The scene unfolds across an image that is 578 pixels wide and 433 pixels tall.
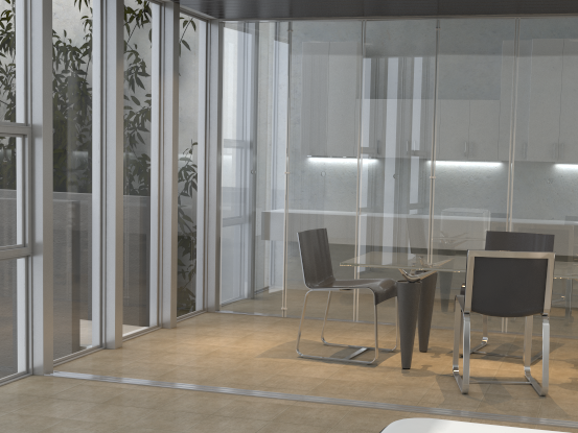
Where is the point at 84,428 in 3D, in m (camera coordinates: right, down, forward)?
(-1.08, 1.12, 4.95)

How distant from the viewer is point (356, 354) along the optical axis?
6.87m

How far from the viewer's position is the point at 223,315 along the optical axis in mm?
8547

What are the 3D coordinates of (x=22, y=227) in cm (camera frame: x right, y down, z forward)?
(-169, 8, 604)

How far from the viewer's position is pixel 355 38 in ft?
26.8

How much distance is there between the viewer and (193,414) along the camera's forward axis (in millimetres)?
5230

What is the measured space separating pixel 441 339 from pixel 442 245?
34.4 inches

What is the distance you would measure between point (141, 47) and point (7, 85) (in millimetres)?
1756

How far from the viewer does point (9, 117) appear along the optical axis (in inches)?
232

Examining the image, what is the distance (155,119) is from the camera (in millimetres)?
7695

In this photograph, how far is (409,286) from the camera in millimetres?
6326

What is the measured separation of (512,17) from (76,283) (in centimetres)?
411

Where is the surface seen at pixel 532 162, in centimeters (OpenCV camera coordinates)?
(205, -46, 771)

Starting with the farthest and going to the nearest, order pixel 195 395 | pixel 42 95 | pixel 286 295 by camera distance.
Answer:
pixel 286 295 > pixel 42 95 > pixel 195 395

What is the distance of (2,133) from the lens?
5794 mm

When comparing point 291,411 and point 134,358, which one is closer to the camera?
point 291,411

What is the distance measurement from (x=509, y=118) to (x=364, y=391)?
10.2ft

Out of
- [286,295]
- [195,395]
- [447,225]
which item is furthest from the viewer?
[286,295]

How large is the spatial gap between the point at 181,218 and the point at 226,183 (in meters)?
0.65

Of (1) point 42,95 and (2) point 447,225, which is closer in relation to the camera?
(1) point 42,95

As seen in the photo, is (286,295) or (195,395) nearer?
(195,395)

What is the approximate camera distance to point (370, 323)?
821 centimetres

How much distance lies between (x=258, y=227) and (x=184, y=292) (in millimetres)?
892
